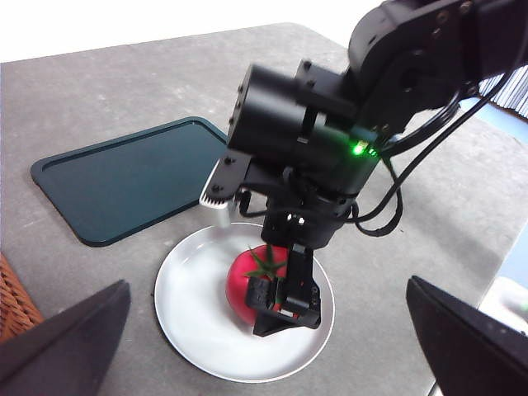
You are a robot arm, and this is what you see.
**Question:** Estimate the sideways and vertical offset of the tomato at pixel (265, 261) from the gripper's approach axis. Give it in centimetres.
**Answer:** Left: 0.6 centimetres, down: 11.2 centimetres.

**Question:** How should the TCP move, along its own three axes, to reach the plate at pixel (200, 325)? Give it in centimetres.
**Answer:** Left: 6.9 centimetres, down: 17.4 centimetres, forward: 19.6 centimetres.

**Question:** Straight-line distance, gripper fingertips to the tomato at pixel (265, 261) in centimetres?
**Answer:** 23.9 centimetres.

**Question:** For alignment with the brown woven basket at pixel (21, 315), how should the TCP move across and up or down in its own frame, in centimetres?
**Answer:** Left: 18.6 centimetres, down: 10.8 centimetres.

